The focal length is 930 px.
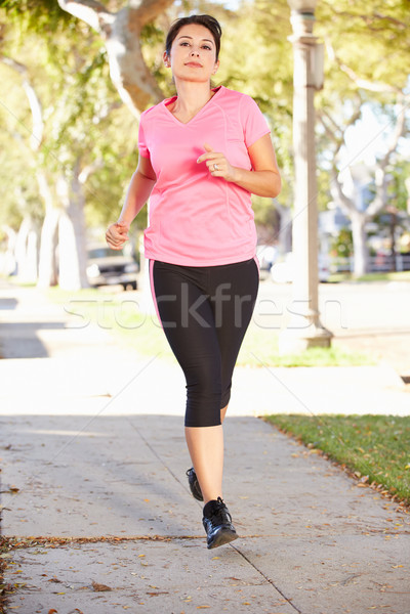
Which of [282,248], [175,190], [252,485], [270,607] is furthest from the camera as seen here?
[282,248]

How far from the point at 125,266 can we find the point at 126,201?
33.4m

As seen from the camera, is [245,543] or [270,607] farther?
[245,543]

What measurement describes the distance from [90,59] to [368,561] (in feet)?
50.7

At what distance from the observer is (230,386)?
3.87 metres

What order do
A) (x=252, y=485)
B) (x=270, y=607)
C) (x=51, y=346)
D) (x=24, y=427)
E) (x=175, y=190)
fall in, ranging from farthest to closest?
(x=51, y=346), (x=24, y=427), (x=252, y=485), (x=175, y=190), (x=270, y=607)

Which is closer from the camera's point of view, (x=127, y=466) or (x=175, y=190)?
(x=175, y=190)

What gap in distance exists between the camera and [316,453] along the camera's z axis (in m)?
5.52

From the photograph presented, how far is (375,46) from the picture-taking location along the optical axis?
21891 mm

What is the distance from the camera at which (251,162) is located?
3.74 m

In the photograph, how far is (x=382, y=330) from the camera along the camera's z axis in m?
13.8

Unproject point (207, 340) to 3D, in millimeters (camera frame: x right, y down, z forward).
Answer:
(10, 126, 3518)

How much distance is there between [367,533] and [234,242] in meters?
1.32

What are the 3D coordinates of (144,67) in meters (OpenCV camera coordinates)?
(-0.83, -3.26, 12.63)

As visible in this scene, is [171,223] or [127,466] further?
[127,466]

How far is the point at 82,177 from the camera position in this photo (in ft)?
95.1

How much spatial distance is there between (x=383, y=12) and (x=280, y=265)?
2604cm

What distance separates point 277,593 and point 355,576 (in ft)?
1.08

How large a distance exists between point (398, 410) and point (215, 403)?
3750 millimetres

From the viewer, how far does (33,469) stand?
4.94 m

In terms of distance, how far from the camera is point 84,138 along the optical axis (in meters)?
16.2

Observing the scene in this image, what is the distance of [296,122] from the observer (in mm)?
10633

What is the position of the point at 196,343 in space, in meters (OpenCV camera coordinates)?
(-0.03, 0.14, 3.49)
